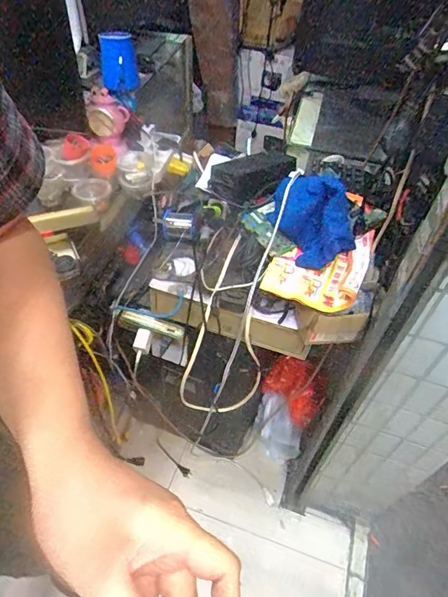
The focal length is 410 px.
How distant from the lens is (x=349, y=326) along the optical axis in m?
0.720

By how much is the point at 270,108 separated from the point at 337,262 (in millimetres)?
1809

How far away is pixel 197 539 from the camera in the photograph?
0.810ft

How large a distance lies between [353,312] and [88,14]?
94.4 centimetres

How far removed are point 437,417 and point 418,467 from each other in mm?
228

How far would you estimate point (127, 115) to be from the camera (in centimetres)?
97.5

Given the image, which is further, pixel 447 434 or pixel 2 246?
pixel 447 434

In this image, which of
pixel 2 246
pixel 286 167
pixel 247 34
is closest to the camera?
pixel 2 246

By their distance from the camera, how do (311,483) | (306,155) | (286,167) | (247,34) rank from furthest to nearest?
(247,34)
(311,483)
(306,155)
(286,167)

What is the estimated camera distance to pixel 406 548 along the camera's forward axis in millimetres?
1408

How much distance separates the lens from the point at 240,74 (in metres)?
2.503

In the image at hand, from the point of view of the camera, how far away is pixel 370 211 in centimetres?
76.9

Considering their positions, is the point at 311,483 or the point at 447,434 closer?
the point at 447,434

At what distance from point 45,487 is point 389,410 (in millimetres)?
707

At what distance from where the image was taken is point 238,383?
97.3 cm

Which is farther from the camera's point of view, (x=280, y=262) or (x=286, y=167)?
(x=286, y=167)

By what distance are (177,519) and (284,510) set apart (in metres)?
1.202

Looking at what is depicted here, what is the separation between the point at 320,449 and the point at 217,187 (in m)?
0.696

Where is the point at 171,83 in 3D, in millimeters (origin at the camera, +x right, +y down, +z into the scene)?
(-204, -831, 1589)

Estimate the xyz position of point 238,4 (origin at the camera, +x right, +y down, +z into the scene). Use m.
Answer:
(0.084, -1.676, 2.348)

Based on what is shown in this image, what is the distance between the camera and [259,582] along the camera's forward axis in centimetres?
117.2

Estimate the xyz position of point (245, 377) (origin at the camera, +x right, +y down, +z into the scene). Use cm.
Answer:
(4.9, 18.2, 95.0)

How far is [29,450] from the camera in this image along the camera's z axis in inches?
10.28
